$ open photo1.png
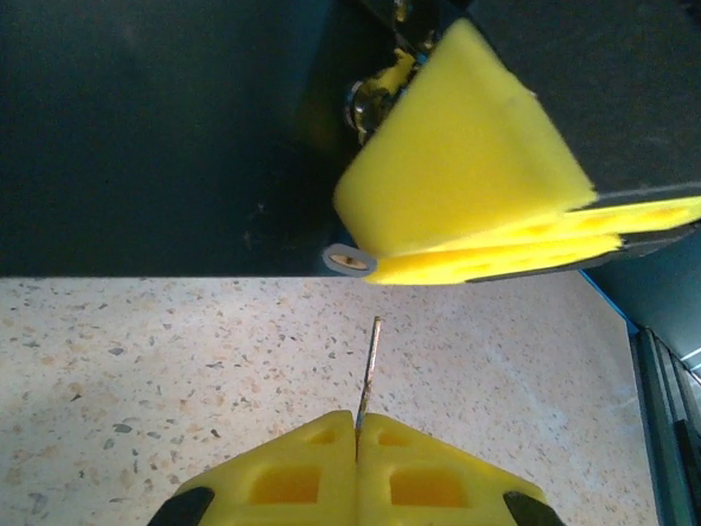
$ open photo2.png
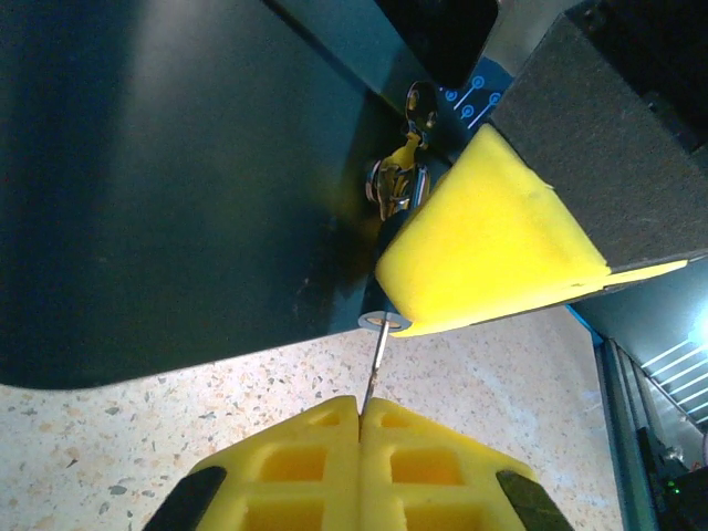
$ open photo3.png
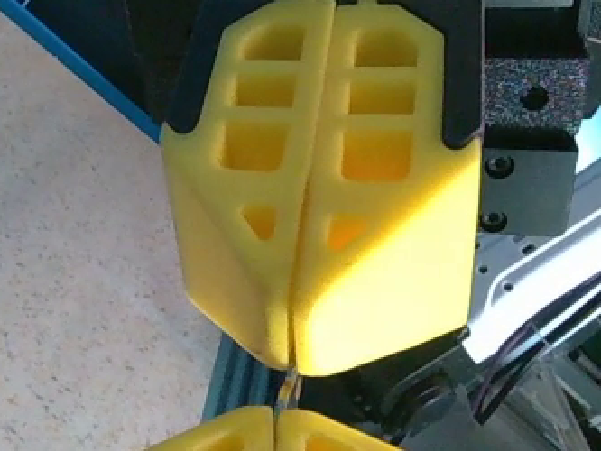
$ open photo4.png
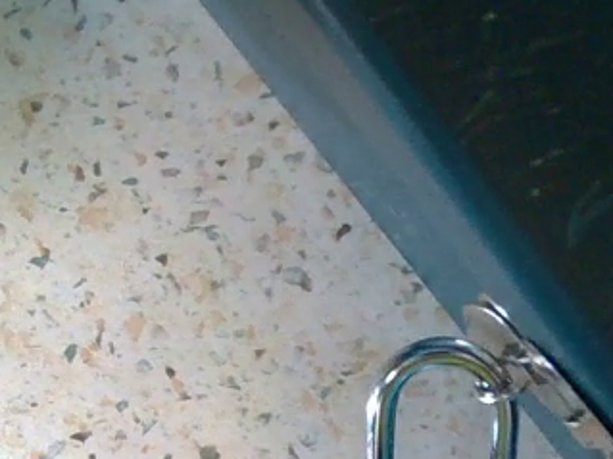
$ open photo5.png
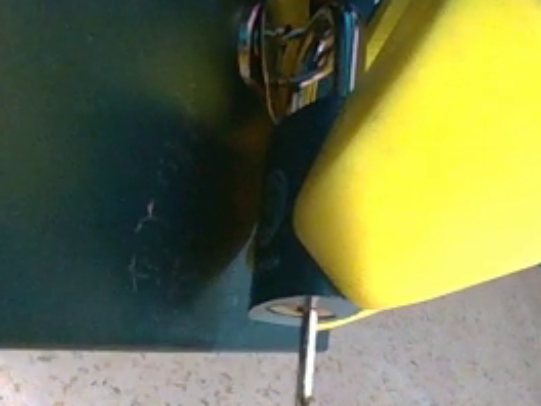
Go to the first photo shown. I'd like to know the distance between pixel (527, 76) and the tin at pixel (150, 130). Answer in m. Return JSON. {"value_m": 0.056}
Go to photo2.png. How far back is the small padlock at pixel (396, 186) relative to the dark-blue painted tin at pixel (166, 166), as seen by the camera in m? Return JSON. {"value_m": 0.044}
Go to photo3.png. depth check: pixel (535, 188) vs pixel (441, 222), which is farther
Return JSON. {"value": "pixel (535, 188)"}
